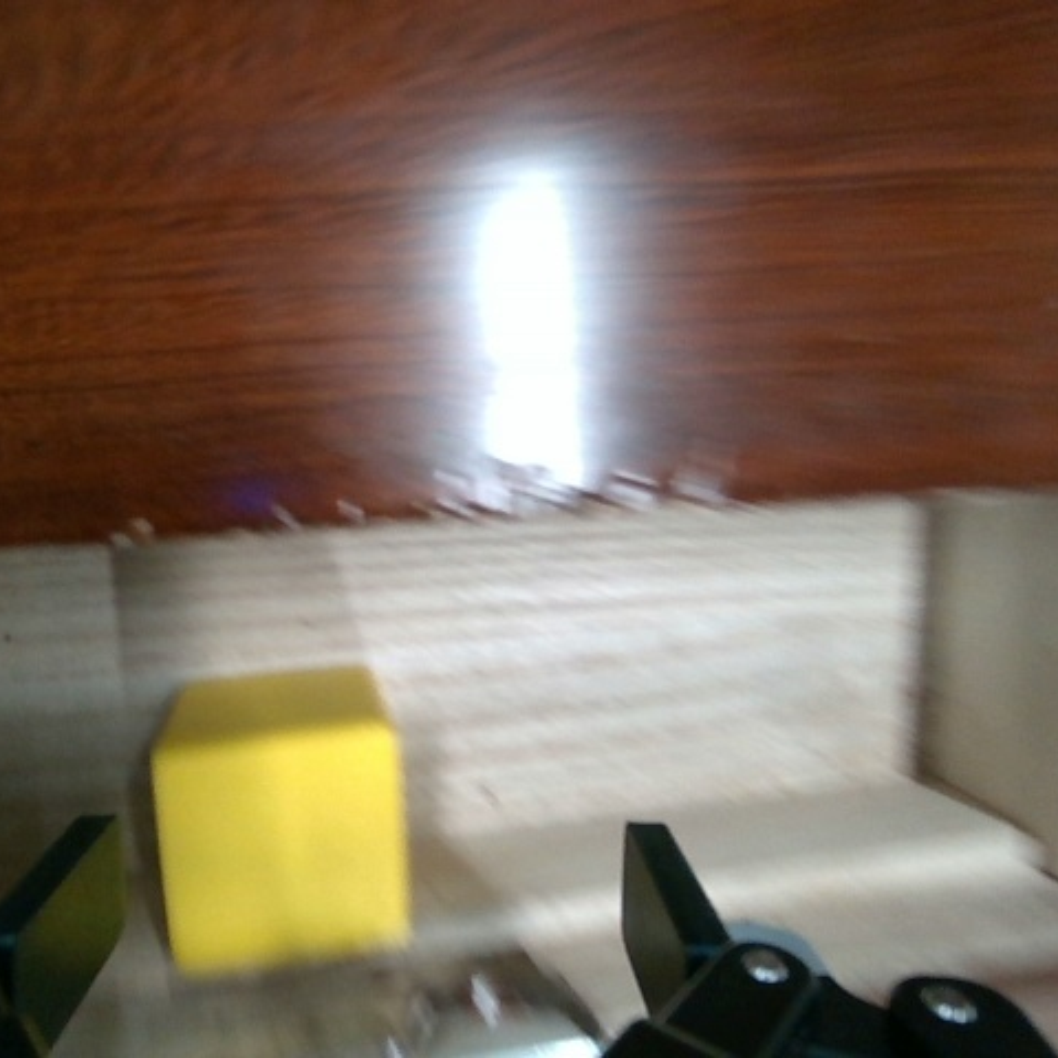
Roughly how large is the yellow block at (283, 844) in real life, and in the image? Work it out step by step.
True span: about 6.5 cm
Opposite edges: (264, 675), (296, 960)
Span in the image = sqrt((296 - 264)^2 + (960 - 675)^2) = 287 px
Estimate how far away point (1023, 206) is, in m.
0.147
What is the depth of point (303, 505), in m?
0.130
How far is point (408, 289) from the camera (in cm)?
13.0
